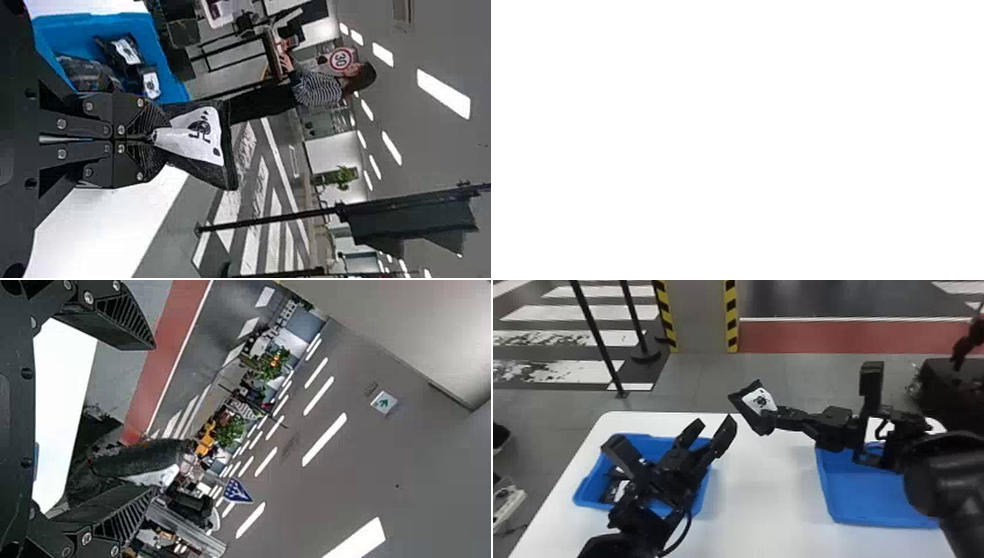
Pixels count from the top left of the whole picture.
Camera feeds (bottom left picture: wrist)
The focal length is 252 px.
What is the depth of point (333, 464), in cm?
367.5
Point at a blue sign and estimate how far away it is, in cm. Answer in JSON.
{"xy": [235, 492], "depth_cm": 382.4}
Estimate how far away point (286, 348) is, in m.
7.89
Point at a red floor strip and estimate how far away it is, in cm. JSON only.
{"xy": [167, 350], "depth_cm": 298.4}
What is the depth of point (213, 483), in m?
8.93
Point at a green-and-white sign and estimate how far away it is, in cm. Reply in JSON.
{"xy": [384, 403], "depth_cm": 303.8}
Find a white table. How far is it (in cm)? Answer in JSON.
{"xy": [61, 396], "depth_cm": 51.1}
